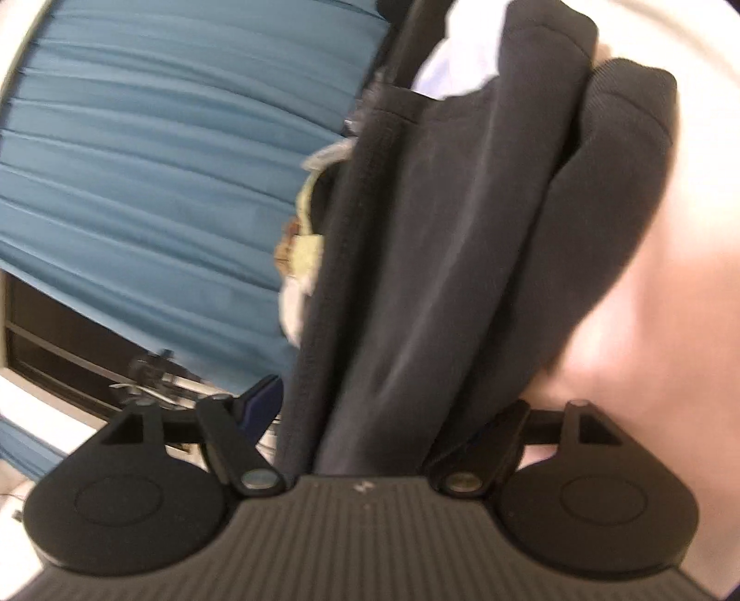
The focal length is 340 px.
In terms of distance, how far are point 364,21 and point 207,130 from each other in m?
0.80

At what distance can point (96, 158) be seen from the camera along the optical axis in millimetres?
986

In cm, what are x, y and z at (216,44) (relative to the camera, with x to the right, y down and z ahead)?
(-58.7, -101.5, 99.0)

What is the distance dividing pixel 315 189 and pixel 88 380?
1.55 meters

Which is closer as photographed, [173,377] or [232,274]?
[173,377]

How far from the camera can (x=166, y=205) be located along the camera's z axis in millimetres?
1121

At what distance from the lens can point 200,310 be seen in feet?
4.07

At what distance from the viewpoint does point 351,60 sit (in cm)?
114.1

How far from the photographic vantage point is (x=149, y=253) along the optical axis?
3.706 feet

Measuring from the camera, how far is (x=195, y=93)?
101.5cm

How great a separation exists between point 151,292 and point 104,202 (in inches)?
16.74

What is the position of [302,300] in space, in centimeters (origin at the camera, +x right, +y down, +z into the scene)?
(-17.7, 0.0, 97.0)

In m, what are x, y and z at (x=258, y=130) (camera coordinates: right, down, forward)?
(-0.396, -0.634, 1.133)

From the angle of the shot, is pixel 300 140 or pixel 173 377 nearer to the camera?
pixel 173 377

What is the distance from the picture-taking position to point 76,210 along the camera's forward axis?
1.01 meters

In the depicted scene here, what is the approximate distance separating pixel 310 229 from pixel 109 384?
1383 millimetres

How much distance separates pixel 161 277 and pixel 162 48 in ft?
3.15

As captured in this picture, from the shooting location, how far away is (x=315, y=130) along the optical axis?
1154 mm

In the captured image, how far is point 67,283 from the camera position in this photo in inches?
41.40

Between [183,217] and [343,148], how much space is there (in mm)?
701
